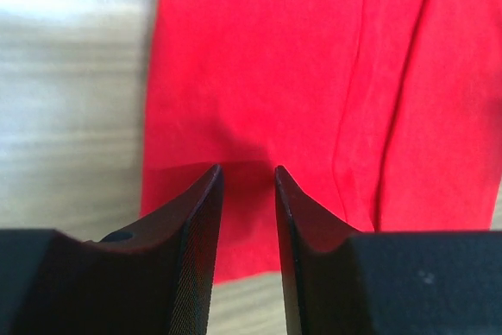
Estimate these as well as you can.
From the wrist camera view, how far is the red cloth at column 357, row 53 from the fingertips?
Approximately 0.081 m
